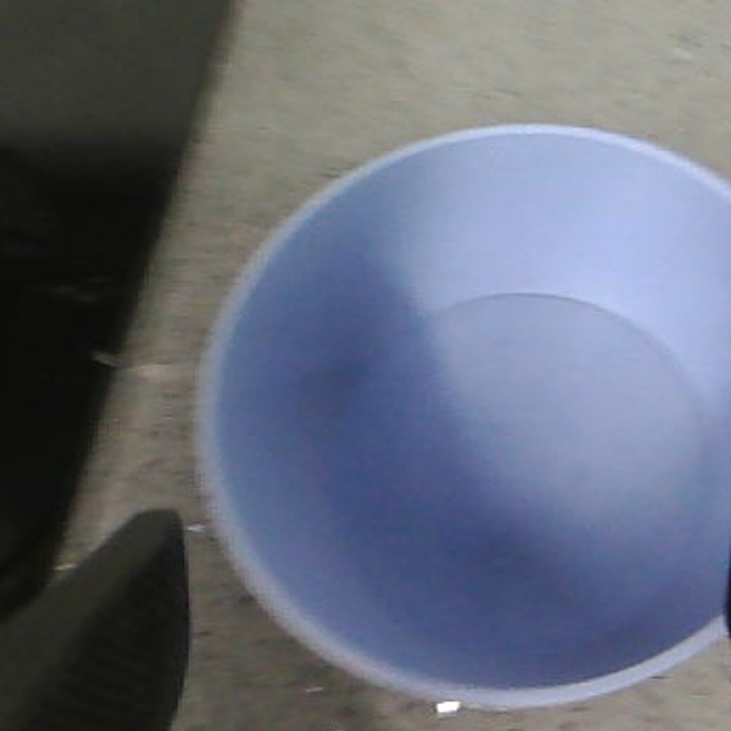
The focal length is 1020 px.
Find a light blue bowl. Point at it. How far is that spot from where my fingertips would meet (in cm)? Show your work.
Where the fingertips would meet: at (470, 575), depth: about 11.7 cm
Light blue bowl: at (510, 371), depth: about 30.7 cm
Forward = object depth - fingertip depth = 30.7 - 11.7 = 19.0 cm
Right of the fingertips: about 1.3 cm
Down from the fingertips: about -0.9 cm
Total distance = sqrt(forward^2 + right^2 + down^2) = sqrt(19.0^2 + 1.3^2 + (-0.9)^2) = 19.1 cm
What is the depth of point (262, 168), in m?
0.375
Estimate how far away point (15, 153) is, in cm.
38.2
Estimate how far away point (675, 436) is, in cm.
28.0
